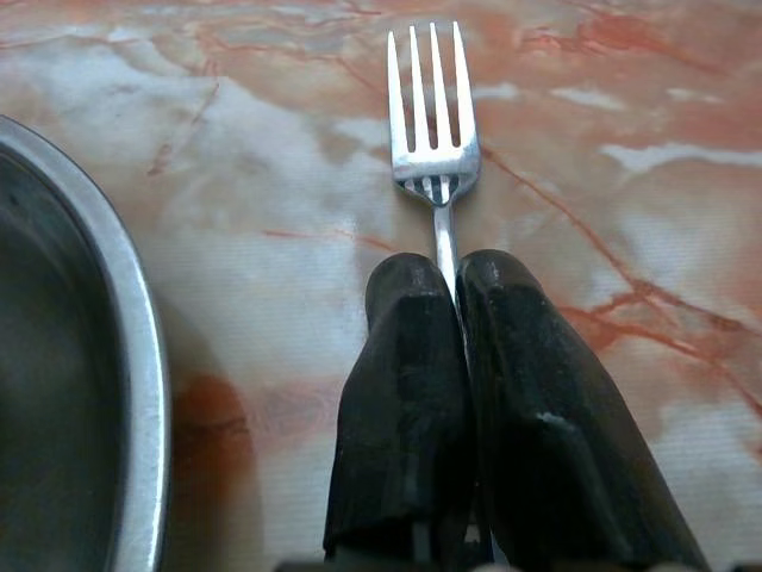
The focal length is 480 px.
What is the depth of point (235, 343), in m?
0.103
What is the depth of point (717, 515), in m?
0.085
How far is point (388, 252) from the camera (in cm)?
11.9
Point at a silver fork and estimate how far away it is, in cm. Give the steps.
Location: (443, 173)
Endpoints: (393, 166), (478, 157)
Apparent size = √((478 − 393)² + (166 − 157)²) = 85 px
Real size ≈ 2.1 cm
Distance from the camera = focal length × real size / apparent size = 480 × 2.1 / 85 = 11.9 cm
